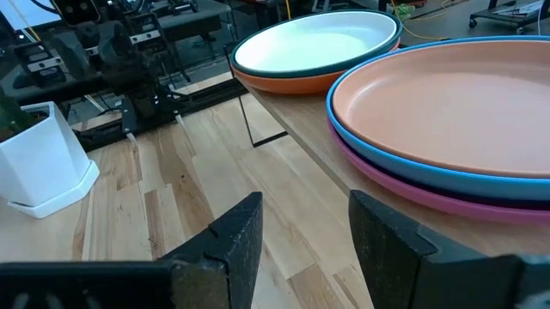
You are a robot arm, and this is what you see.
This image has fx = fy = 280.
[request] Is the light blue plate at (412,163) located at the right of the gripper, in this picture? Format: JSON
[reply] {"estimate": true}
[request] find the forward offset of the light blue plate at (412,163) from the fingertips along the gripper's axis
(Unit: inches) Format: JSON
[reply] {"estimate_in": 1.0}
